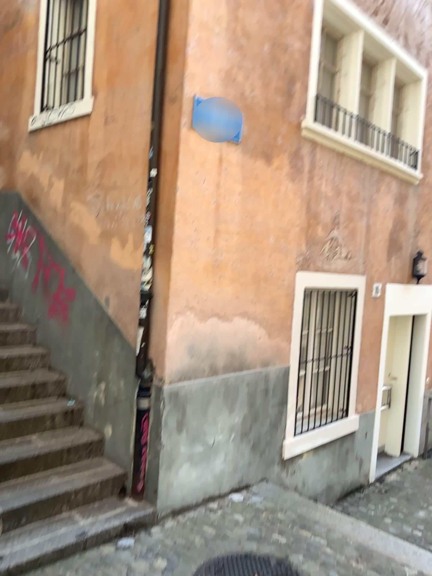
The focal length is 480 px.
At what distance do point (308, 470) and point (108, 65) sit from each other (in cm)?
422

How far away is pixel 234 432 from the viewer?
3945mm

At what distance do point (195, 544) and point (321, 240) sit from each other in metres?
2.89

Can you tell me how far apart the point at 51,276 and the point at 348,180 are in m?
3.07

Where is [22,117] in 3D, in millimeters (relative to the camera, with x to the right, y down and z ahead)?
(-1954, -1702, 4816)

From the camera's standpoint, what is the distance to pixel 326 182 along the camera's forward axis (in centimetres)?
466

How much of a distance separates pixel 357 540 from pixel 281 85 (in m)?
3.57

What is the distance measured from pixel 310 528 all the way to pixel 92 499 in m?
1.57

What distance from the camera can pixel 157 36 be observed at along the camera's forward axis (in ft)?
11.2

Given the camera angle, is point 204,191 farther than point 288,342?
No

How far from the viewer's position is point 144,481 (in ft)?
11.1

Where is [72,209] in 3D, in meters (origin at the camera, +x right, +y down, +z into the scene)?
(-1.27, -0.67, 4.19)

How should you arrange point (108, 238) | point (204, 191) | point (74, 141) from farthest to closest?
1. point (74, 141)
2. point (108, 238)
3. point (204, 191)

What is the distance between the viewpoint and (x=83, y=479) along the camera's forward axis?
129 inches

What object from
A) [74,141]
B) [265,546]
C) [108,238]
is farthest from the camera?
[74,141]

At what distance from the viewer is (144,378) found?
3.46m

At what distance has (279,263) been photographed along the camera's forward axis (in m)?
4.20

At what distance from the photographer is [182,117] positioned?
3.31 meters

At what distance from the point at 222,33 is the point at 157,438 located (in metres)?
2.96

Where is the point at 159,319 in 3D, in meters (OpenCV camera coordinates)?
(-0.40, 0.23, 3.36)

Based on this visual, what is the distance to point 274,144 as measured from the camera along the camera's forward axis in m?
4.03

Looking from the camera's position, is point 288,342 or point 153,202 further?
point 288,342
